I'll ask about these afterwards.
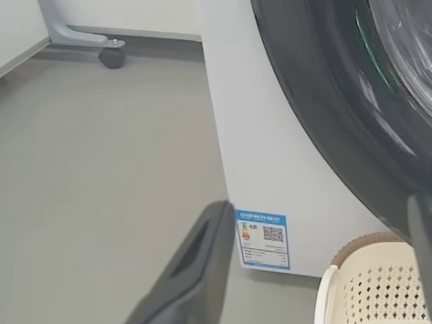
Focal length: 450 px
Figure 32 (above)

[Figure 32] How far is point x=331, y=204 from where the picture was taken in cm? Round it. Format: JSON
{"estimate_cm": 48}
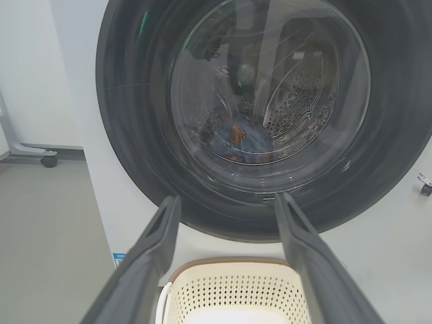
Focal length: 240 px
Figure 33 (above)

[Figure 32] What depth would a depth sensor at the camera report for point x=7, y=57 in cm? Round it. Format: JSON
{"estimate_cm": 110}
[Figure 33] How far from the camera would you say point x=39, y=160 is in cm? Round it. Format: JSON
{"estimate_cm": 100}
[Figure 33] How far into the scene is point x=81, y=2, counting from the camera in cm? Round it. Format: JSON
{"estimate_cm": 29}
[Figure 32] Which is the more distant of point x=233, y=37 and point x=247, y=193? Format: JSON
{"estimate": "point x=247, y=193"}
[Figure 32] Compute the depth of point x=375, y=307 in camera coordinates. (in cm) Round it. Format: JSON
{"estimate_cm": 51}
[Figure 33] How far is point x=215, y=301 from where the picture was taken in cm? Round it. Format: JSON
{"estimate_cm": 51}
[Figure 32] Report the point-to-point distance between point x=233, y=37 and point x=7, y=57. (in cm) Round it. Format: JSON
{"estimate_cm": 85}
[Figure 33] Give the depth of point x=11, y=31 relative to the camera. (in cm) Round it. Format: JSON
{"estimate_cm": 83}
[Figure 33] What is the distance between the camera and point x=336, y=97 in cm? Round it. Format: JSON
{"estimate_cm": 36}
